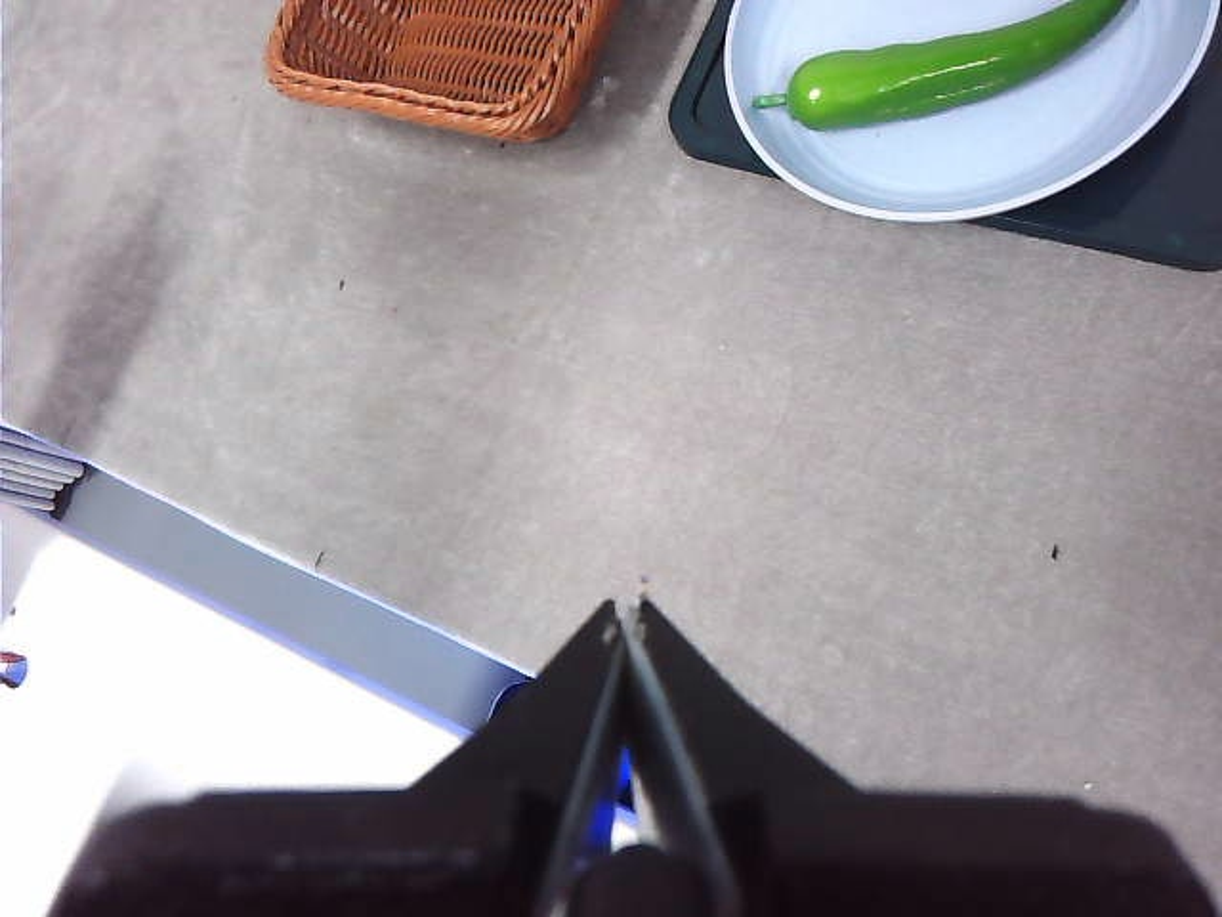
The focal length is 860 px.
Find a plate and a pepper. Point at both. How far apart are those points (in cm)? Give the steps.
Plate: at (999, 153), depth ≈ 37.5 cm
Pepper: at (898, 81), depth ≈ 37.0 cm
Gap in the image plane ≈ 5.4 cm
Depth gap = 37.5 - 37.0 = 0.5 cm
Total distance = √(gap in the image plane² + depth gap²) = √(5.4² + 0.5²) = 5.4 cm
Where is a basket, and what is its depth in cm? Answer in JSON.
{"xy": [493, 67], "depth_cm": 48.2}
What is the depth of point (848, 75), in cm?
37.5
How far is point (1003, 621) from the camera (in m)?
0.334
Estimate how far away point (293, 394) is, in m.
0.490
